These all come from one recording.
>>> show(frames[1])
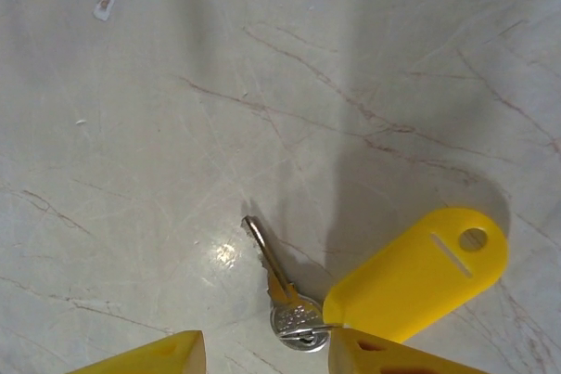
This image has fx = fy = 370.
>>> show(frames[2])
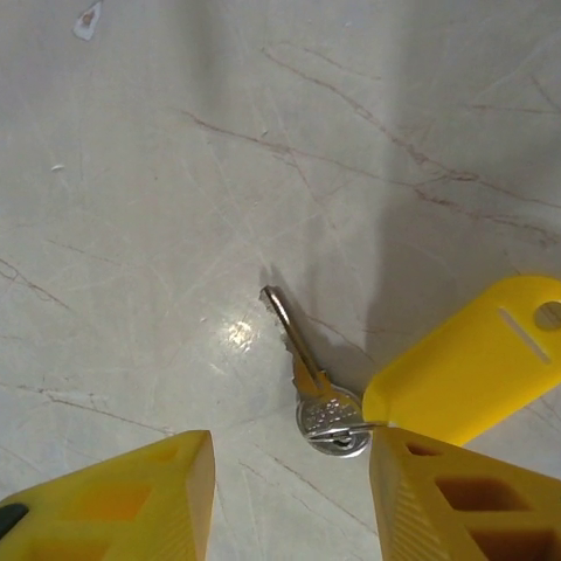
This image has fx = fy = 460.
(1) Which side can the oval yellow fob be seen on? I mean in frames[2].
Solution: right
